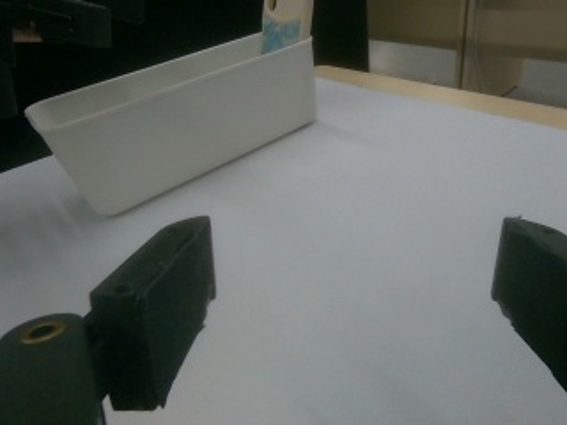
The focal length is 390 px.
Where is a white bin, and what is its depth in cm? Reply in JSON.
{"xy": [149, 128], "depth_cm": 33.5}
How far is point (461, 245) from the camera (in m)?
0.269
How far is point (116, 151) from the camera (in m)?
0.326
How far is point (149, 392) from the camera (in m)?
0.067
